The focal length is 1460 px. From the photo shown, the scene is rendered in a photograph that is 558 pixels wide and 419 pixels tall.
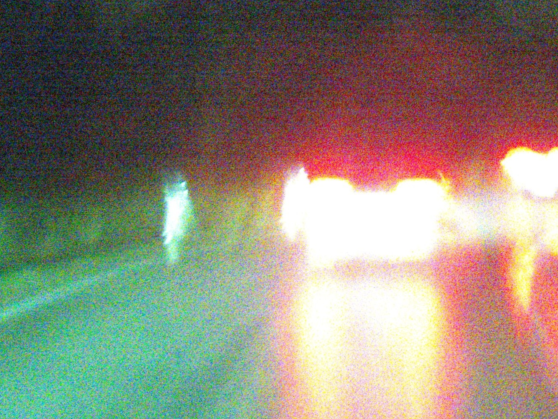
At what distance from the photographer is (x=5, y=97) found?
29.7 m

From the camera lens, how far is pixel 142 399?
912 cm

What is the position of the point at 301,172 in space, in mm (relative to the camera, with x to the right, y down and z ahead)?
(537, -878, 34869)

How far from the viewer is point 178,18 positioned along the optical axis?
41.8 meters

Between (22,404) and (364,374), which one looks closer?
(22,404)

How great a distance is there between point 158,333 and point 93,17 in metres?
18.8

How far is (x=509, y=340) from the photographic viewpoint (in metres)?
12.6

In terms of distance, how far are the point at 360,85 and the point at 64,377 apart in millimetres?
36663

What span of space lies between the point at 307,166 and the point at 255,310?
21.2 metres

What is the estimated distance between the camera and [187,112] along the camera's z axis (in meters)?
41.6

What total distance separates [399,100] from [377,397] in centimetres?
4540

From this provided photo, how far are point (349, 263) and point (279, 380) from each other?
8.53m

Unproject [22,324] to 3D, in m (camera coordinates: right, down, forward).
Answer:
(-2.26, 1.01, 12.83)

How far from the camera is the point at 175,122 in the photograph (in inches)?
1374

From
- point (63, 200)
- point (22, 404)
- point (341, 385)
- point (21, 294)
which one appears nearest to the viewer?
point (22, 404)

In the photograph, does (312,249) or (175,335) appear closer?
(175,335)

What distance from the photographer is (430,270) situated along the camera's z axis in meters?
18.3

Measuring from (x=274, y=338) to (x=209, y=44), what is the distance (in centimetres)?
3034

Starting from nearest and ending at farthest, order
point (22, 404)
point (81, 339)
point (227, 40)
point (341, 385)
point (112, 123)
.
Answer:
point (22, 404)
point (341, 385)
point (81, 339)
point (112, 123)
point (227, 40)

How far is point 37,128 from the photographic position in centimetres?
2980

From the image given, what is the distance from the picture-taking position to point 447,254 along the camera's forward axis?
1843 centimetres

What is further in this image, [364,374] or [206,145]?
[206,145]

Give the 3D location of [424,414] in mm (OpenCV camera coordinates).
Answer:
(869, 1219, 8736)
